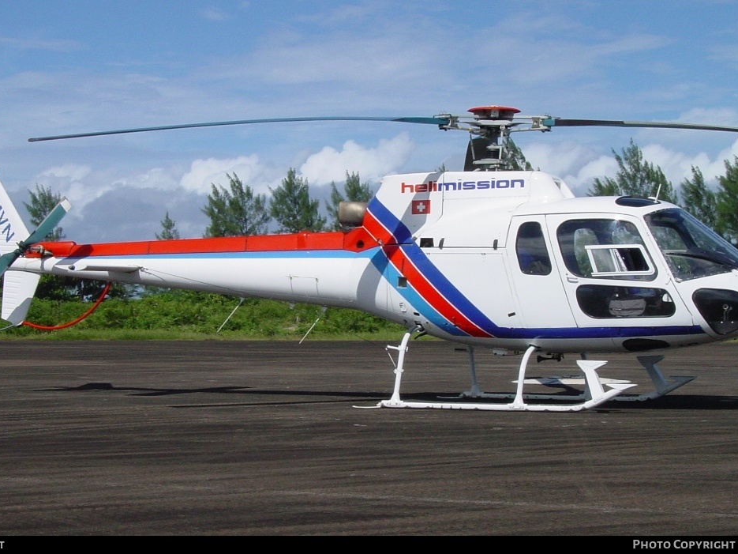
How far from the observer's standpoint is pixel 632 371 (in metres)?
20.8

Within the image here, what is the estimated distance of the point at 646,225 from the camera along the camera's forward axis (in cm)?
1219

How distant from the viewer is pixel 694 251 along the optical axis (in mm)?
12098

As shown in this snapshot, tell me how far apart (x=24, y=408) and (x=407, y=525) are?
30.1ft

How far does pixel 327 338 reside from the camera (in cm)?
3815

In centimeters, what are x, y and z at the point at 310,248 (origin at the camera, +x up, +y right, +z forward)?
(42, -85, 1480)

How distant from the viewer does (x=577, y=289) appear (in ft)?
41.1

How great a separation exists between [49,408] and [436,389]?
6.30 metres

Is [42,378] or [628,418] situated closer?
[628,418]

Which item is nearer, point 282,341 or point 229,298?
point 282,341

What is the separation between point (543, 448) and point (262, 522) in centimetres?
394

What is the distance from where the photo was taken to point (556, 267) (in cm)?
1267

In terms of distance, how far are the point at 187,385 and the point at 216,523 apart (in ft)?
38.2

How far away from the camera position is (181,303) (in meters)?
45.4

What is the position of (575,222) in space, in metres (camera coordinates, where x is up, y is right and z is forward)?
(0.68, 2.57, 12.55)

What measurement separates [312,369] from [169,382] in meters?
3.90

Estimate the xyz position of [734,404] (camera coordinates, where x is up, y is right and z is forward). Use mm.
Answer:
(-1742, 5008, 13794)

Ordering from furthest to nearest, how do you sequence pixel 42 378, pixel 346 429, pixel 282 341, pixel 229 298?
1. pixel 229 298
2. pixel 282 341
3. pixel 42 378
4. pixel 346 429

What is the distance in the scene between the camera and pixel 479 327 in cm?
1339

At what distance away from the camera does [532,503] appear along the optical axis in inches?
274

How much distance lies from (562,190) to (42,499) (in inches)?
332

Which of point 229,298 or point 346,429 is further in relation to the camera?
point 229,298

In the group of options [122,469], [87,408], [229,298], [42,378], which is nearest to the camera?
[122,469]
